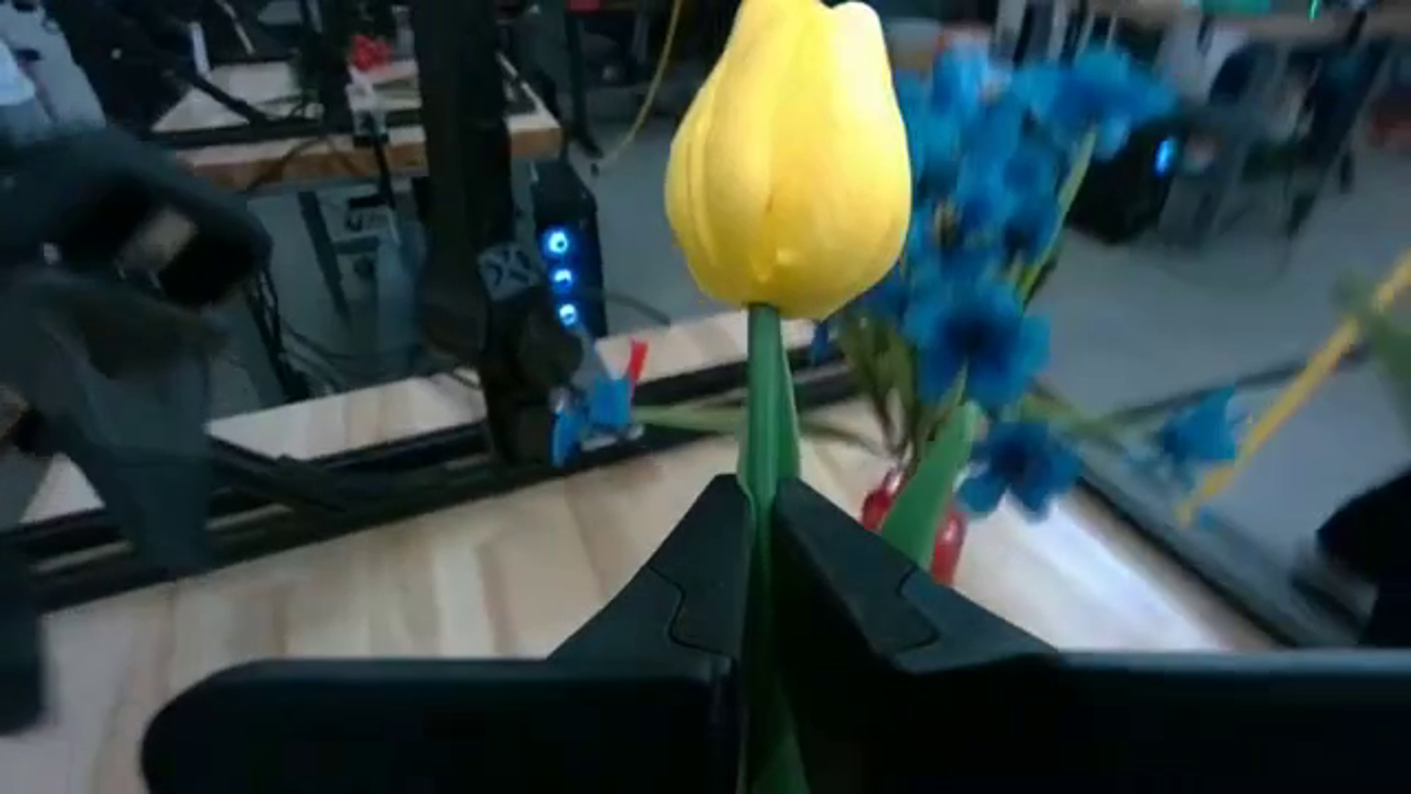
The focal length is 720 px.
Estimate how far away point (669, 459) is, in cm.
56.5
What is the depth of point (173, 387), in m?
0.198
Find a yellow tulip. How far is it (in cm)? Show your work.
Pixel: (785, 168)
Opposite edges: (671, 158), (907, 158)
Size in pixels = 907 - 671 = 236 px
Actual size ≈ 3.7 cm
Depth = focal length × actual size / size in pixels = 720 × 3.7 / 236 = 11.3 cm
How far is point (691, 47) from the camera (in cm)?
427.2
